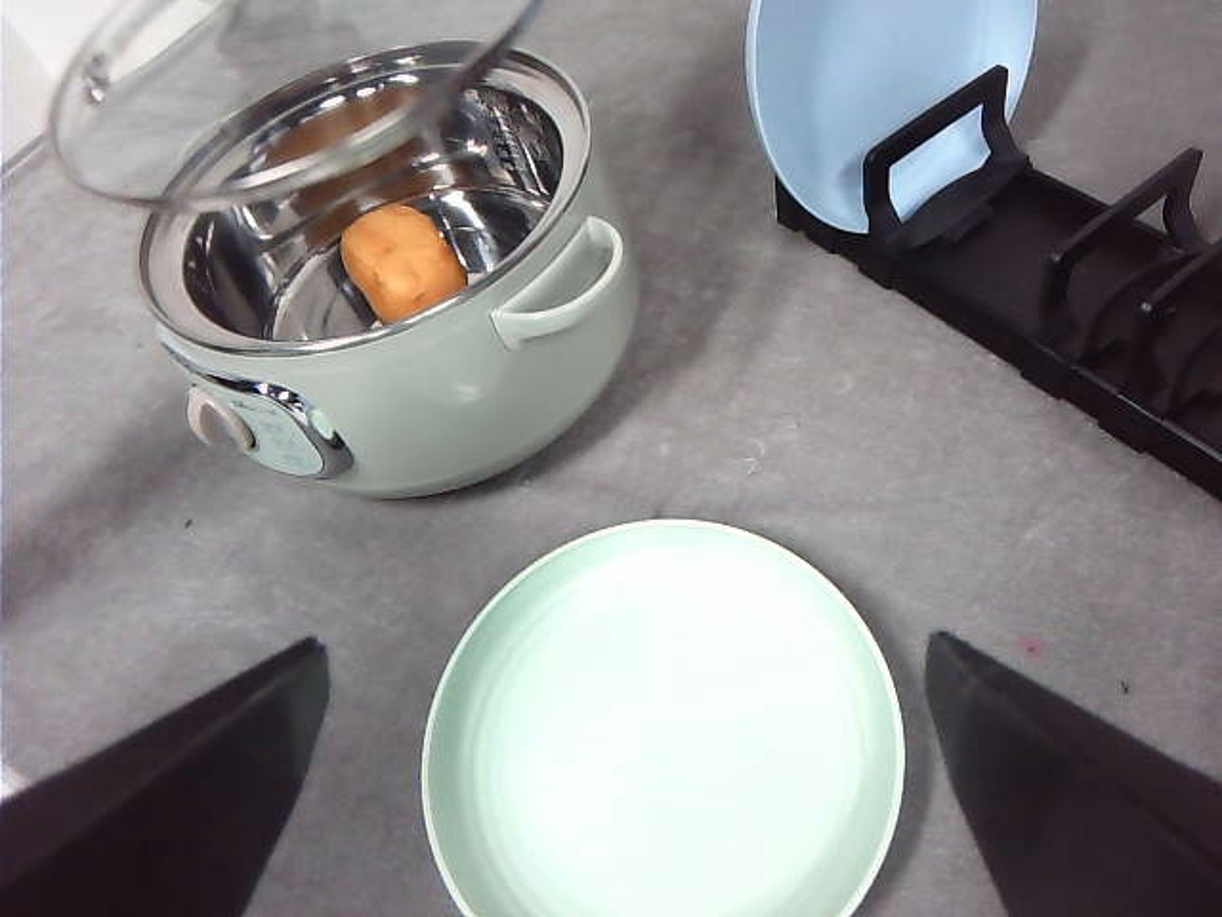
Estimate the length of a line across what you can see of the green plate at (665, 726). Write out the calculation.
True size: about 19.9 cm
Edges: (428, 718), (902, 718)
Size in pixels = 902 - 428 = 474 px
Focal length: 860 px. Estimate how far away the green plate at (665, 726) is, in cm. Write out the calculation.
Depth = focal length * true size / size in pixels = 860 * 19.9 / 474 = 36.1 cm
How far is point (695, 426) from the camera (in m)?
0.476
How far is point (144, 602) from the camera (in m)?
0.479
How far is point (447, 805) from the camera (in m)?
0.363
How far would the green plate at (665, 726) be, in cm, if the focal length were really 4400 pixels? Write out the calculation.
Depth = focal length * true size / size in pixels = 4400 * 19.9 / 474 = 184.7 cm
